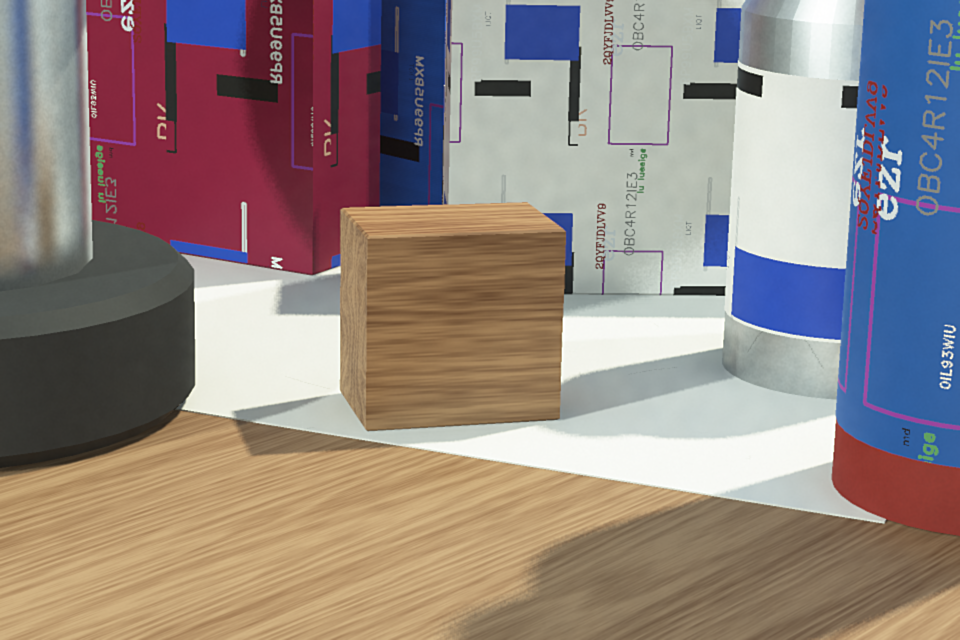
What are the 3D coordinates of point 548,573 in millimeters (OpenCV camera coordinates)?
(14, 51, 415)

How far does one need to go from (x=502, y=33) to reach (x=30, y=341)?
0.203 metres

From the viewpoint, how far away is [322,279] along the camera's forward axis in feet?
2.108

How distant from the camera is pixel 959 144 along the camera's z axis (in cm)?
42.1

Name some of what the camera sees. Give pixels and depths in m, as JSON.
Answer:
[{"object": "block", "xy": [451, 314], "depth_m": 0.496}]

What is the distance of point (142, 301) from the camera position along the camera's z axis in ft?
1.585

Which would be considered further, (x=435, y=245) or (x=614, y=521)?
(x=435, y=245)

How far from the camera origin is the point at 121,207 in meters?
0.678

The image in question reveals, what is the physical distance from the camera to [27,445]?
465 millimetres

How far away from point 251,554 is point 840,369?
0.138 metres

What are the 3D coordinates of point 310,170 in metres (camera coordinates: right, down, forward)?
(-0.052, -0.046, 0.637)

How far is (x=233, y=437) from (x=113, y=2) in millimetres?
219

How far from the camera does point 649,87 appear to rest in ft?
2.018

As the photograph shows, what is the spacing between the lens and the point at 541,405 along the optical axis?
508 mm

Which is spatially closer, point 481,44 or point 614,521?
point 614,521

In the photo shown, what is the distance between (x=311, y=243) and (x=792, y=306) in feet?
0.572

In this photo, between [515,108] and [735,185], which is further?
[515,108]

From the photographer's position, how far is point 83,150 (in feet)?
1.642
